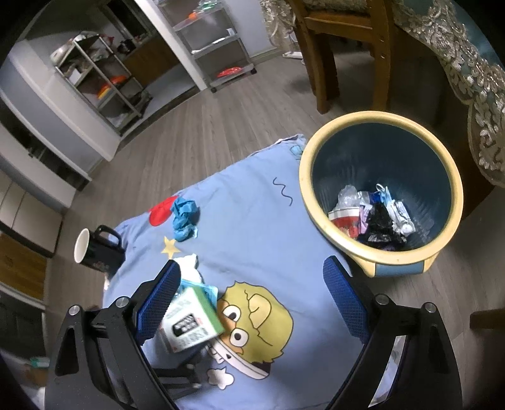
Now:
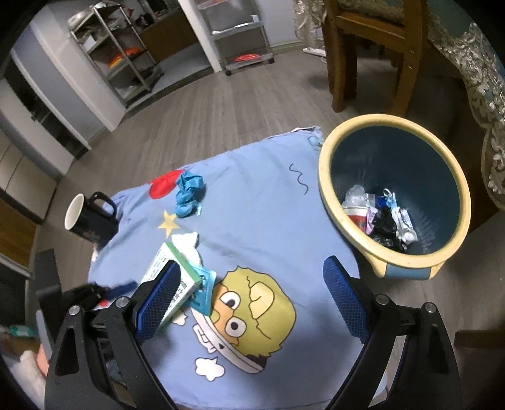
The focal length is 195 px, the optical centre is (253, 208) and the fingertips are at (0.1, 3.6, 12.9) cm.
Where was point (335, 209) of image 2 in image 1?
[317, 217]
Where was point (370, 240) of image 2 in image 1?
[356, 243]
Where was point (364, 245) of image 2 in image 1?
[350, 249]
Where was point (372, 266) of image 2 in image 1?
[361, 267]
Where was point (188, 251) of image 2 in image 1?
[189, 272]
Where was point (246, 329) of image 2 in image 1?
[249, 339]
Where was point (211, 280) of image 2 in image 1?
[214, 296]
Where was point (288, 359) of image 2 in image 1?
[291, 362]
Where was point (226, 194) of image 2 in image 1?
[218, 215]
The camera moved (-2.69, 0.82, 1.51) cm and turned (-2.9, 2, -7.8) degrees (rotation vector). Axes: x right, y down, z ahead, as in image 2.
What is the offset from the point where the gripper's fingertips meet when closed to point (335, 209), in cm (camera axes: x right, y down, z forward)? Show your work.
In image 1: (317, 217)
Lens distortion: too large to triangulate
Depth by eye ~ 21.5 cm
Right of the camera ~ 9.6 cm
Down from the camera ~ 0.1 cm
From the fingertips = (right, down, depth) - fingertips = (9.6, 0.1, 21.5) - (0.1, 3.6, 12.9) = (9.5, -3.5, 8.6) cm
Between the fingers? no
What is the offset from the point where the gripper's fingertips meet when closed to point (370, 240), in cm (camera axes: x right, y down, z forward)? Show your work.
In image 1: (356, 243)
Lens distortion: too large to triangulate
Depth by eye ~ 18.6 cm
Right of the camera ~ 13.0 cm
Down from the camera ~ 3.6 cm
From the fingertips = (right, down, depth) - fingertips = (13.0, 3.6, 18.6) - (0.1, 3.6, 12.9) = (12.9, 0.0, 5.7) cm
Between the fingers? no
